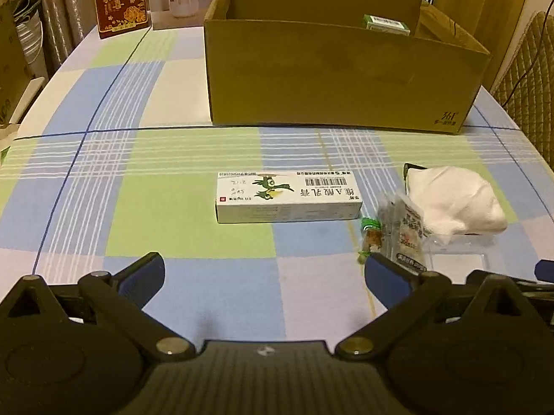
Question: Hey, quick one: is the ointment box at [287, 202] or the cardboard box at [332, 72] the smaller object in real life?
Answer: ointment box

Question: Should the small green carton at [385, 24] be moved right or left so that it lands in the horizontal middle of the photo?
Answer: left

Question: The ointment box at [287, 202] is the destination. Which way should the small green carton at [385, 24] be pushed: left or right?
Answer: left

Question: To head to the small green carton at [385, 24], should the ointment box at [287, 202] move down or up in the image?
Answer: up

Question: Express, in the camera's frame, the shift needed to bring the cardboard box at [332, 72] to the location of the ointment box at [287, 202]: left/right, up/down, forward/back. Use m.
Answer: 0.051 left / 0.130 down / 0.052 back

